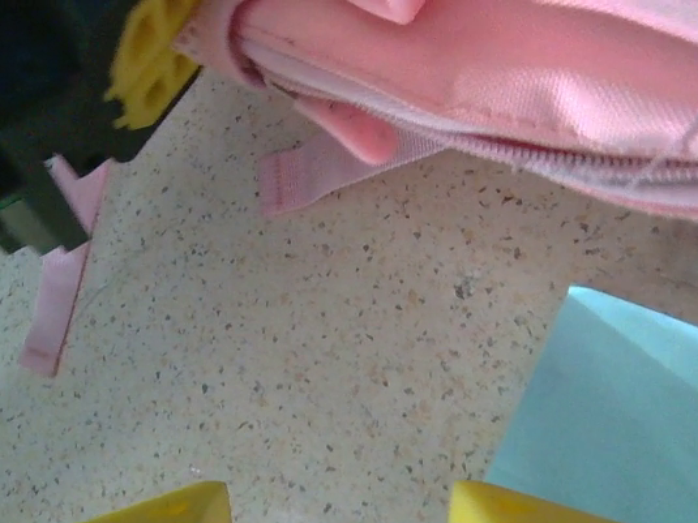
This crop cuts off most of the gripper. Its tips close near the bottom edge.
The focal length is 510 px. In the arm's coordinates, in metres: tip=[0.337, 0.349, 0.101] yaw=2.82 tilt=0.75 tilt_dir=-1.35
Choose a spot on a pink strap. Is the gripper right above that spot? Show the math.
Pink strap: pixel (63, 268)
Going straight down, the gripper lands at: (450, 458)
Gap right in the image ≈ -0.201 m
Gap up in the image ≈ 0.091 m
Image right, in the arm's axes = (cos(yaw), sin(yaw)) = (cos(2.82), sin(2.82)) = (-0.949, 0.316)
Image up, in the arm's axes = (-sin(yaw), cos(yaw)) = (-0.316, -0.949)
Move = gap right × image right + gap up × image up = -0.201 × (-0.949, 0.316) + 0.091 × (-0.316, -0.949) = (0.162, -0.150) m
New position = tip + move = (0.337, 0.349) + (0.162, -0.150) = (0.499, 0.199) m
Distance to move = √(0.162² + (-0.150)²) = 0.221 m
Lined up (within 0.02 m)? 0.221 ≥ 0.02, so no
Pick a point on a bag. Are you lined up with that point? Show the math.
Bag: pixel (613, 98)
Going straight down, the gripper lands at: (450, 458)
Gap right in the image ≈ 0.052 m
Gap up in the image ≈ 0.073 m
Image right, in the arm's axes = (cos(yaw), sin(yaw)) = (cos(2.82), sin(2.82)) = (-0.949, 0.316)
Image up, in the arm's axes = (-sin(yaw), cos(yaw)) = (-0.316, -0.949)
Move = gap right × image right + gap up × image up = 0.052 × (-0.949, 0.316) + 0.073 × (-0.316, -0.949) = (-0.072, -0.053) m
New position = tip + move = (0.337, 0.349) + (-0.072, -0.053) = (0.265, 0.296) m
Distance to move = √((-0.072)² + (-0.053)²) = 0.089 m
Lined up (within 0.02 m)? 0.089 ≥ 0.02, so no
